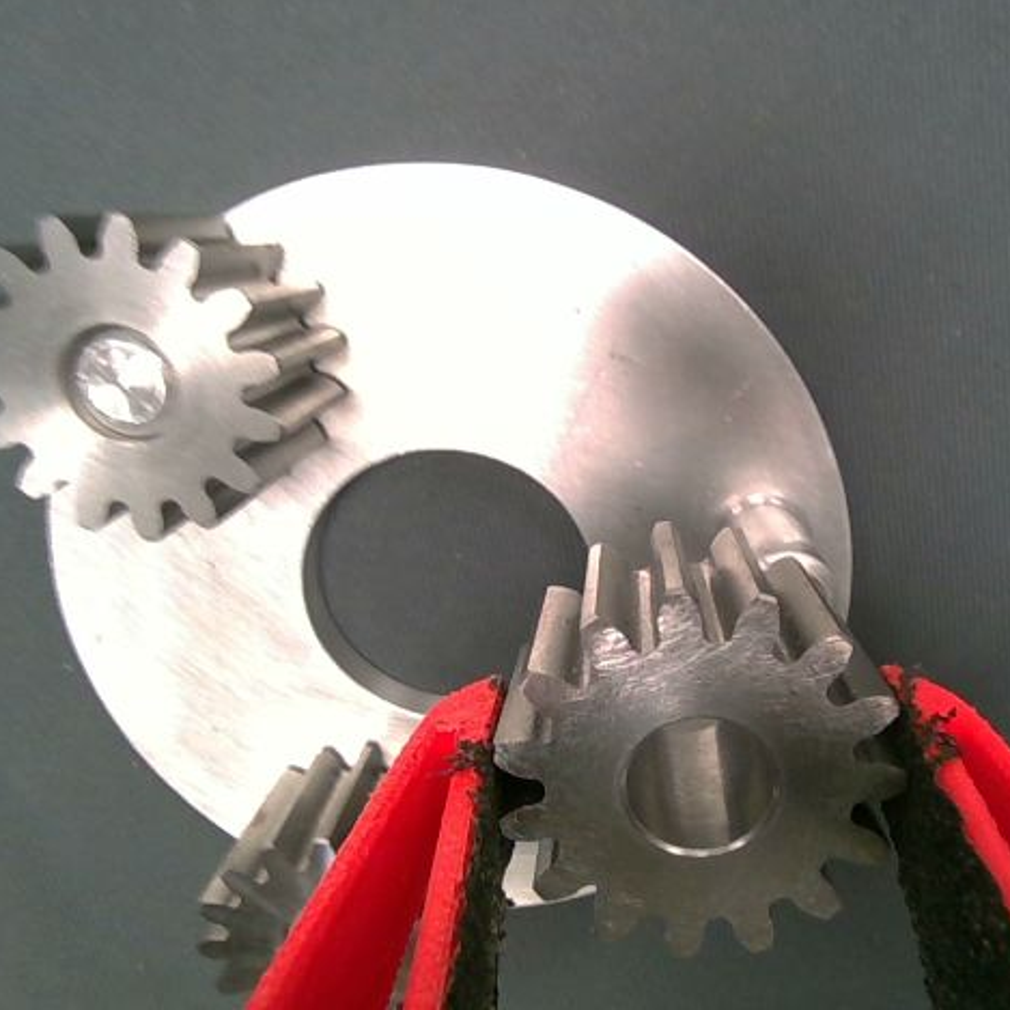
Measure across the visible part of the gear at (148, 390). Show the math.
Real size ≈ 4.0 cm
Opposite edges: (143, 535), (155, 218)
Size in the image = sqrt((155 - 143)^2 + (535 - 218)^2) = 317 px
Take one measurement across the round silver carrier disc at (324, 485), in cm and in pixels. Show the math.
Real size ≈ 12.5 cm
Opposite edges: (57, 585), (761, 323)
Size in the image = sqrt((761 - 57)^2 + (585 - 323)^2) = 751 px
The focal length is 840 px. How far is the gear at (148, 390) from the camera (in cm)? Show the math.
Depth = focal length * real size / size in the image = 840 * 4.0 / 317 = 10.6 cm
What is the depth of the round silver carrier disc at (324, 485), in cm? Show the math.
Depth = focal length * real size / size in the image = 840 * 12.5 / 751 = 14.0 cm
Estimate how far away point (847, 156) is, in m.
0.13
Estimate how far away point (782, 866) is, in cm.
8.5
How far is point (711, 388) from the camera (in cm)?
13.1
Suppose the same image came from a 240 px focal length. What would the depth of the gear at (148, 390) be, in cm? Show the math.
Depth = focal length * real size / size in the image = 240 * 4.0 / 317 = 3.0 cm
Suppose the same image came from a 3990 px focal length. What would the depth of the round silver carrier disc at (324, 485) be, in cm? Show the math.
Depth = focal length * real size / size in the image = 3990 * 12.5 / 751 = 66.4 cm
